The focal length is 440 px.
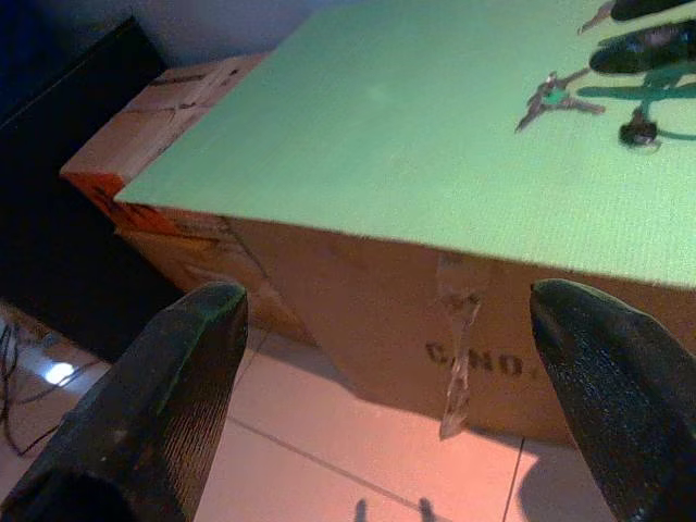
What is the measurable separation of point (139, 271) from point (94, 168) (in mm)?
267

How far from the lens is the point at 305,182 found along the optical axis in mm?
382

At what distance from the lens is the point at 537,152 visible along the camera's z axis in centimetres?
31.2

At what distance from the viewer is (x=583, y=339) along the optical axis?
0.259 feet

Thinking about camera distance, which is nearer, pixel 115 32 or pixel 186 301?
pixel 186 301

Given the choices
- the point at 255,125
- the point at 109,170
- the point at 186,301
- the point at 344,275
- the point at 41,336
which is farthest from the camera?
the point at 41,336

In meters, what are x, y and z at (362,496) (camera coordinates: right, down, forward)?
(0.014, 0.365, 0.683)

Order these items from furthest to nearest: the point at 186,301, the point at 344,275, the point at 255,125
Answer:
the point at 255,125
the point at 344,275
the point at 186,301

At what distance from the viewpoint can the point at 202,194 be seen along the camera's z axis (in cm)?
42.8

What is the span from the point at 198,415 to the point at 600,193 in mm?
276

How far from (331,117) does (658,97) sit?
276 millimetres

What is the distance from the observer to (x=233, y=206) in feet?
1.289

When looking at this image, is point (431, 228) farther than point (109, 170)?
No

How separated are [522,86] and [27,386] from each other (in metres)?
1.253

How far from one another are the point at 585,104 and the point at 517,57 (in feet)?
0.354

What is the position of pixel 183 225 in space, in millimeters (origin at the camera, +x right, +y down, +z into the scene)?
(-270, -58, 697)

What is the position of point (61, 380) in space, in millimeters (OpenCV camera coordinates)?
(-699, 283, 1046)

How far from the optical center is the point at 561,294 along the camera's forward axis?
9.0 centimetres

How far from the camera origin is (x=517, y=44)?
0.424 meters

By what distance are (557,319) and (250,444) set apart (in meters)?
0.804

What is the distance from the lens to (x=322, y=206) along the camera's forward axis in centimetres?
35.1

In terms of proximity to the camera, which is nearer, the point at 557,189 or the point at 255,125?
the point at 557,189

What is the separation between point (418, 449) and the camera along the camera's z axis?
0.703 m
